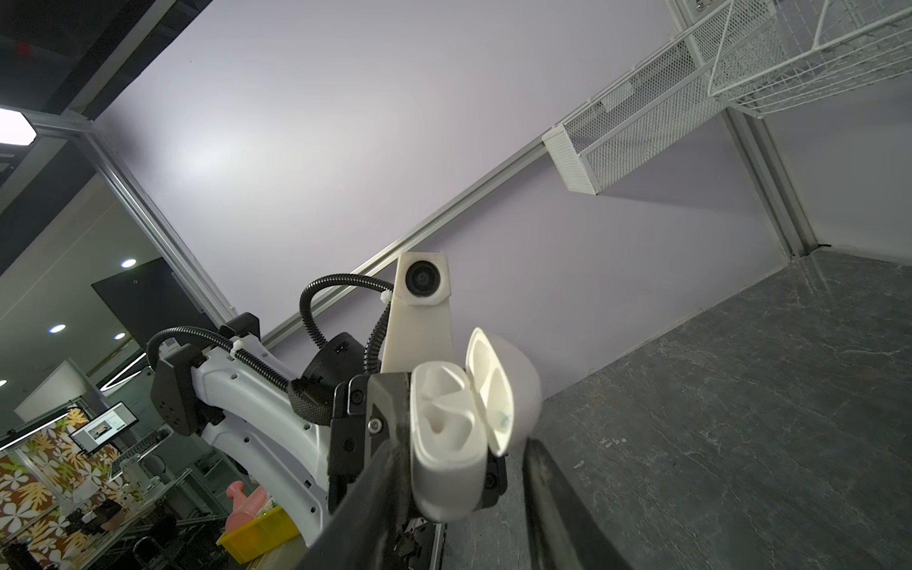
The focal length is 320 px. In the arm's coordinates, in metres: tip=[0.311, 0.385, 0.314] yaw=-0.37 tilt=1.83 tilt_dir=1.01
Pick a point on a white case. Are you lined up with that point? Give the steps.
White case: pixel (443, 459)
Spot straight below the gripper: (460, 459)
Offset right in the picture ≈ -0.001 m
Offset up in the picture ≈ -0.009 m
Picture right, in the arm's axes = (cos(yaw), sin(yaw)) = (cos(-0.37), sin(-0.37)) = (0.932, -0.362)
Picture up, in the arm's axes = (-sin(yaw), cos(yaw)) = (0.362, 0.932)
Move = offset right × picture right + offset up × picture up = -0.001 × (0.932, -0.362) + (-0.009) × (0.362, 0.932) = (-0.004, -0.008) m
New position = tip + move = (0.311, 0.385) + (-0.004, -0.008) = (0.307, 0.377) m
Distance to move = √((-0.004)² + (-0.008)²) = 0.009 m
Lined up (within 0.02 m)? 0.009 < 0.02, so yes
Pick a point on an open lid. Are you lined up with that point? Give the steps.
Open lid: pixel (498, 389)
Spot straight below the gripper: (460, 459)
Offset right in the picture ≈ 0.019 m
Offset up in the picture ≈ 0.003 m
Picture right, in the arm's axes = (cos(yaw), sin(yaw)) = (cos(-0.37), sin(-0.37)) = (0.932, -0.362)
Picture up, in the arm's axes = (-sin(yaw), cos(yaw)) = (0.362, 0.932)
Move = offset right × picture right + offset up × picture up = 0.019 × (0.932, -0.362) + 0.003 × (0.362, 0.932) = (0.019, -0.004) m
New position = tip + move = (0.311, 0.385) + (0.019, -0.004) = (0.330, 0.381) m
Distance to move = √(0.019² + (-0.004)²) = 0.019 m
Lined up (within 0.02 m)? 0.019 < 0.02, so yes
